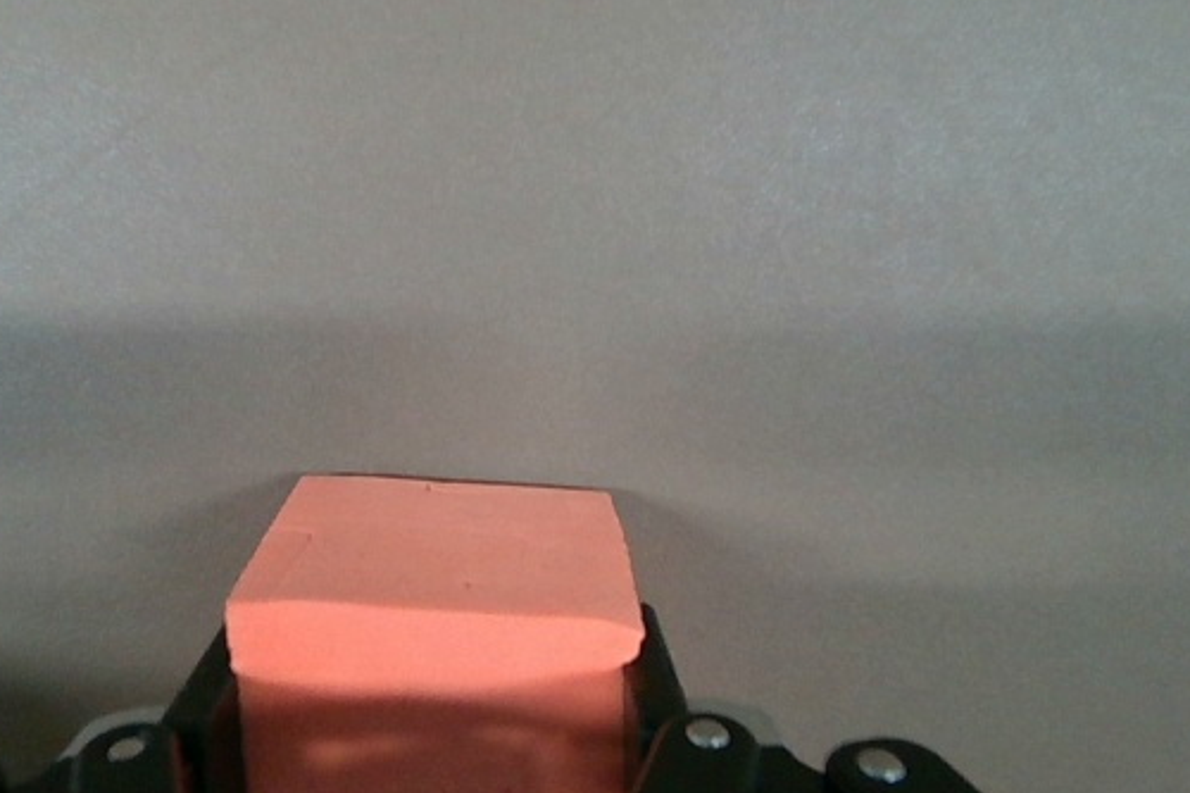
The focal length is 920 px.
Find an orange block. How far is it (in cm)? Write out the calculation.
Position in the image: (431, 637)
Edge pixels: (239, 676), (619, 676)
Span in the image = 619 - 239 = 380 px
True span ≈ 5.4 cm
Distance = focal length * true span / span in the image = 920 * 5.4 / 380 = 13.1 cm
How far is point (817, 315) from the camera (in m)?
0.19
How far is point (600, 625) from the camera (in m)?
0.13
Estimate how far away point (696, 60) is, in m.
0.19
